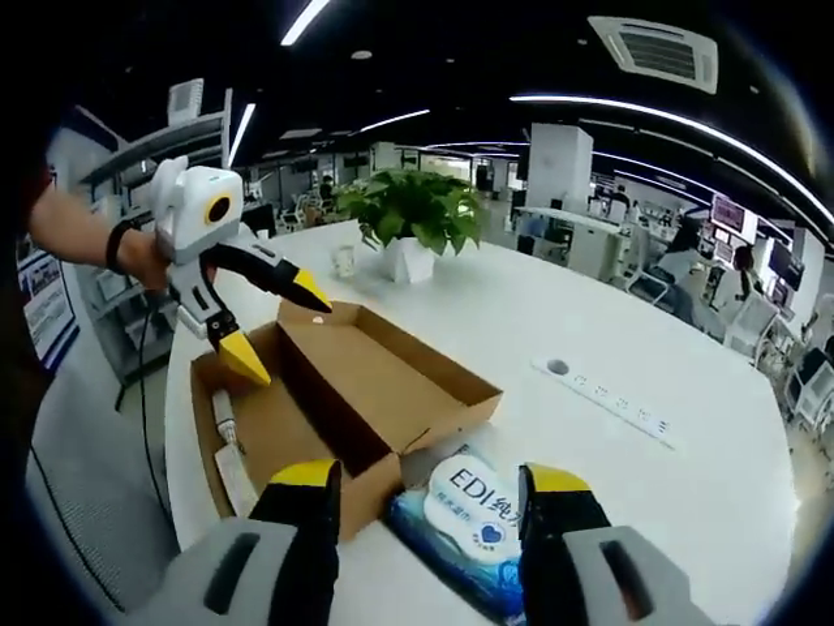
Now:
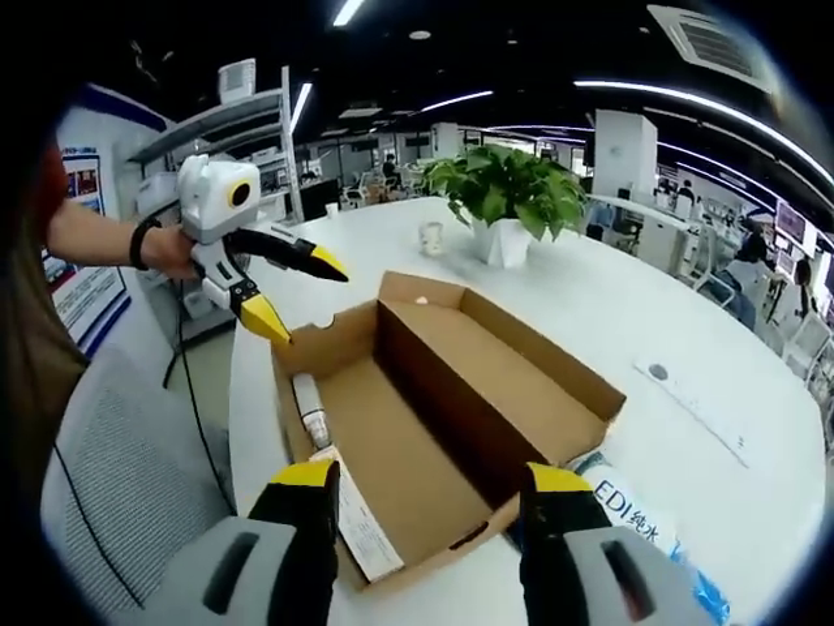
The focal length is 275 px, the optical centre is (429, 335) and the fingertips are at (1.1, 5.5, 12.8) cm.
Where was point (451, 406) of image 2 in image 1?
[329, 409]
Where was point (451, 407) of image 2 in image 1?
[329, 410]
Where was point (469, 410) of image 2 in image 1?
[339, 410]
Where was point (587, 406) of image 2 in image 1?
[465, 404]
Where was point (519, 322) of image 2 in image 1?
[401, 333]
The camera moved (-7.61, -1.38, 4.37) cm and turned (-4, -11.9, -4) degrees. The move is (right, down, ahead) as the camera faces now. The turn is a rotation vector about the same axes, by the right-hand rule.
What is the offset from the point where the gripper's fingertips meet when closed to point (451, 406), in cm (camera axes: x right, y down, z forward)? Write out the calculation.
Match in image 1: (329, 409)
Lens distortion: too large to triangulate
Depth ~ 26.0 cm
Right of the camera = (x - centre x) * depth / focal length = (451 - 429) * 26.0 / 275 = 2.1 cm
Down from the camera = (y - centre y) * depth / focal length = (406 - 335) * 26.0 / 275 = 6.7 cm
Offset = (right, down, depth) - fingertips = (2.1, 6.7, 26.0) - (1.1, 5.5, 12.8) = (1.0, 1.2, 13.2) cm
Would closing now pinch that exact spot? no
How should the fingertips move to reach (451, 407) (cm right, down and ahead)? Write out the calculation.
Match in image 1: (329, 410)
Lens distortion: too large to triangulate
Depth ~ 26.0 cm
Right of the camera ~ 2.2 cm
Down from the camera ~ 7.0 cm
Offset = (right, down, depth) - fingertips = (2.2, 7.0, 26.0) - (1.1, 5.5, 12.8) = (1.1, 1.5, 13.2) cm
Would closing now pinch that exact spot? no
